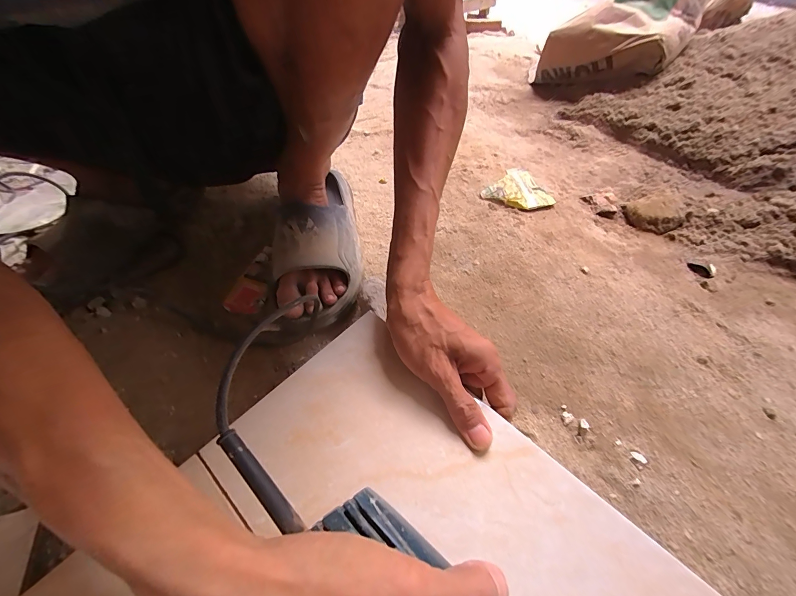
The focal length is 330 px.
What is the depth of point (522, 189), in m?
0.600
